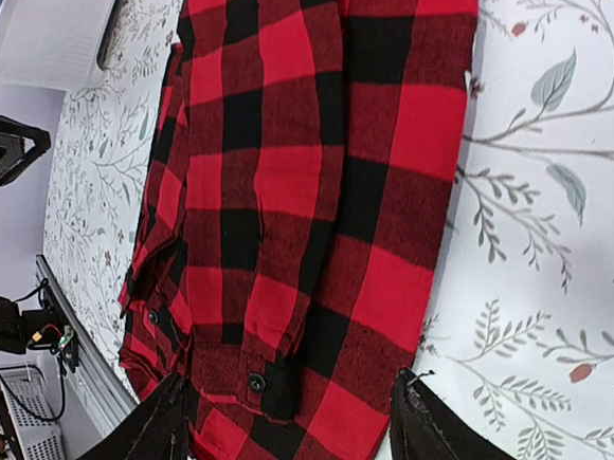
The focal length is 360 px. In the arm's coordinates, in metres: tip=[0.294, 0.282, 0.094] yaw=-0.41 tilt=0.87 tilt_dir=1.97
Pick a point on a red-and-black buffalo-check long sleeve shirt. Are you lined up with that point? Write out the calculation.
Red-and-black buffalo-check long sleeve shirt: pixel (277, 284)
Spot straight below the gripper: (398, 331)
Offset right in the picture ≈ -0.065 m
Offset up in the picture ≈ 0.020 m
Picture right, in the arm's axes = (cos(yaw), sin(yaw)) = (cos(-0.41), sin(-0.41)) = (0.917, -0.399)
Picture up, in the arm's axes = (-sin(yaw), cos(yaw)) = (0.399, 0.917)
Move = offset right · picture right + offset up · picture up = -0.065 · (0.917, -0.399) + 0.020 · (0.399, 0.917) = (-0.052, 0.044) m
Goal = tip + move = (0.294, 0.282) + (-0.052, 0.044) = (0.242, 0.326) m
Length of the move = √((-0.052)² + 0.044²) = 0.068 m
Lined up (within 0.02 m)? 0.068 ≥ 0.02, so no
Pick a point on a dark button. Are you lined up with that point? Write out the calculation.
Dark button: pixel (256, 381)
Spot straight below the gripper: (398, 331)
Offset right in the picture ≈ -0.082 m
Offset up in the picture ≈ -0.039 m
Picture right, in the arm's axes = (cos(yaw), sin(yaw)) = (cos(-0.41), sin(-0.41)) = (0.917, -0.399)
Picture up, in the arm's axes = (-sin(yaw), cos(yaw)) = (0.399, 0.917)
Move = offset right · picture right + offset up · picture up = -0.082 · (0.917, -0.399) + (-0.039) · (0.399, 0.917) = (-0.091, -0.003) m
Goal = tip + move = (0.294, 0.282) + (-0.091, -0.003) = (0.203, 0.279) m
Length of the move = √((-0.091)² + (-0.003)²) = 0.091 m
Lined up (within 0.02 m)? 0.091 ≥ 0.02, so no
